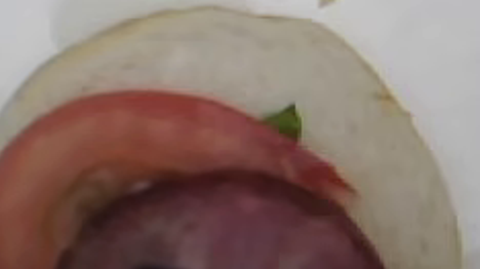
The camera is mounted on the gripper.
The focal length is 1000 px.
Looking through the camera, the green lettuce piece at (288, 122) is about 18.4 centimetres away.
